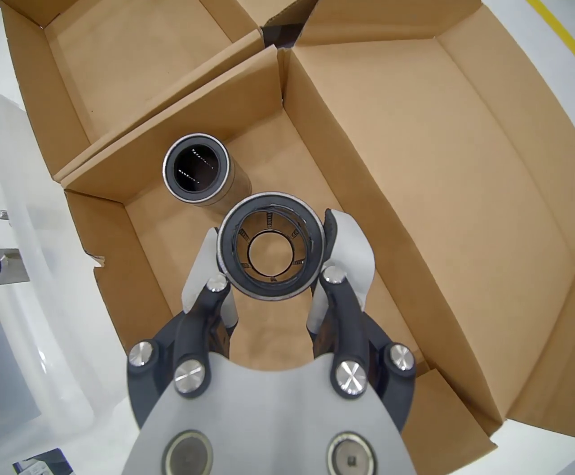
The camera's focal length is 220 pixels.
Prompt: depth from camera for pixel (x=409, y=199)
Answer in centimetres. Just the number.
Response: 14.7

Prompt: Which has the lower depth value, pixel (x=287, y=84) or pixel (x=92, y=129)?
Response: pixel (x=287, y=84)

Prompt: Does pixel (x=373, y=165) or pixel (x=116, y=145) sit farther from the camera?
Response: pixel (x=116, y=145)

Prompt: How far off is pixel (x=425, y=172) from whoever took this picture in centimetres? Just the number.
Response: 15.8

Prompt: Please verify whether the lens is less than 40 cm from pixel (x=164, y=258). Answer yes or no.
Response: Yes.

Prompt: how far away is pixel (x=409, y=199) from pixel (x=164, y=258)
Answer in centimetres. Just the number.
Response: 23.2

